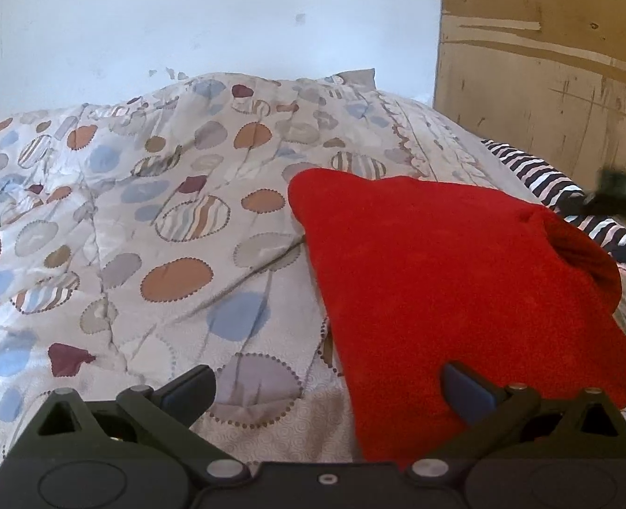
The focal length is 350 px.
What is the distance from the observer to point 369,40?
4.208ft

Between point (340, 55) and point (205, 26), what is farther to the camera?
point (340, 55)

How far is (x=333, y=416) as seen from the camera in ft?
0.64

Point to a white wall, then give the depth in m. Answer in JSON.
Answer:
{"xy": [184, 21], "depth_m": 1.112}

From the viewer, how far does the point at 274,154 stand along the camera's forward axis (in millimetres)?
480

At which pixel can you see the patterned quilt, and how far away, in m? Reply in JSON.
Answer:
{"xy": [137, 223], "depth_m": 0.372}

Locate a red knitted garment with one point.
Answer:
(442, 279)

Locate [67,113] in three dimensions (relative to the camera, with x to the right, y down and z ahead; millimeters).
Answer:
(-488, -291, 528)

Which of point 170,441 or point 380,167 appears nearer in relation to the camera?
point 170,441

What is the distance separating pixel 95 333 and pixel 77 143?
0.40 metres

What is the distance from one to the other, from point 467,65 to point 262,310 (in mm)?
1354

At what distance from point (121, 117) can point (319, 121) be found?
0.35m

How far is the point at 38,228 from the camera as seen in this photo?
0.36 metres

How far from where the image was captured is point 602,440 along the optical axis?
50mm

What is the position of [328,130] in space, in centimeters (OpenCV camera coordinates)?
(2.5, -21.1, 56.8)

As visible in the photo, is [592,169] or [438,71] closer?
[592,169]

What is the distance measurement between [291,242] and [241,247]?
48 millimetres

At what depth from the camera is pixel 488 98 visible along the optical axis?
1073 millimetres

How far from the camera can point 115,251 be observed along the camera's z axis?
1.095 ft

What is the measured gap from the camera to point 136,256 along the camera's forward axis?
326mm
